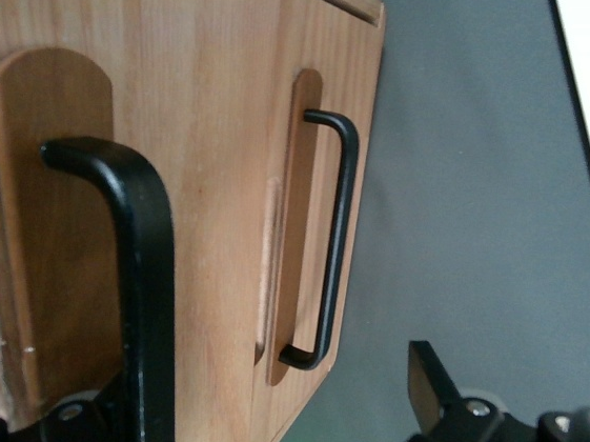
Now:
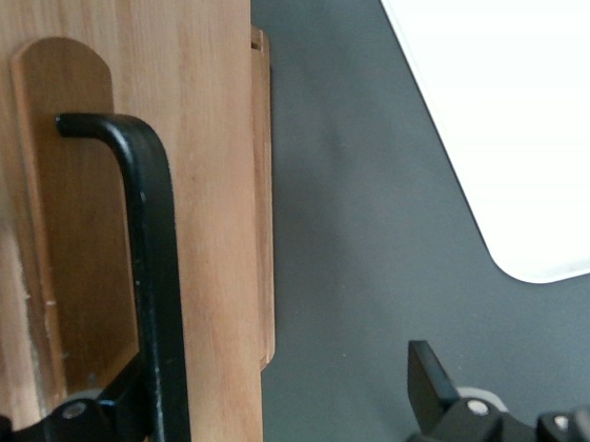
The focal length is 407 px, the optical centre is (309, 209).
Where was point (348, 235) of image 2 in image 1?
[446, 253]
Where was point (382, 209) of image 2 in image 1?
[494, 233]
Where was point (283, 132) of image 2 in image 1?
[386, 127]
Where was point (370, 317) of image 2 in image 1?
[455, 343]
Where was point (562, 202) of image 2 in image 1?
out of view
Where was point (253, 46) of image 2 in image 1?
[371, 23]
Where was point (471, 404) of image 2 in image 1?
on the gripper
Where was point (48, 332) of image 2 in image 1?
moved
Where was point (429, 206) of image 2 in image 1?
[555, 239]
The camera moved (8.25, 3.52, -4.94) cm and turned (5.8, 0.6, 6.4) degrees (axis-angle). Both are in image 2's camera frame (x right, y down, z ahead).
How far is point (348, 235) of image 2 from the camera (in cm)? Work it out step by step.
Same point in image 1: (446, 253)
Lens distortion: small
Corrected for the turn = (446, 253) rotated by (-5.8, -0.6, -6.4) degrees = (450, 279)
Disparity in x = 450 - 348 = 102 px
Pixels from centre = 450 - 309 = 141 px
Depth = (focal length · move right - pixels from centre · move ahead) / disparity = (407 · 8.25 - 141 · (-4.94)) / 102 = (3357.75 - (-696.54)) / 102 = 4054.29 / 102 = 39.7 cm
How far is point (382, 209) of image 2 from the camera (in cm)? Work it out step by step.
Same point in image 1: (494, 233)
Lens distortion: small
Corrected for the turn = (494, 233) rotated by (-5.8, -0.6, -6.4) degrees = (494, 254)
Disparity in x = 494 - 382 = 112 px
Pixels from centre = 494 - 309 = 185 px
Depth = (focal length · move right - pixels from centre · move ahead) / disparity = (407 · 8.25 - 185 · (-4.94)) / 112 = (3357.75 - (-913.9)) / 112 = 4271.65 / 112 = 38.1 cm
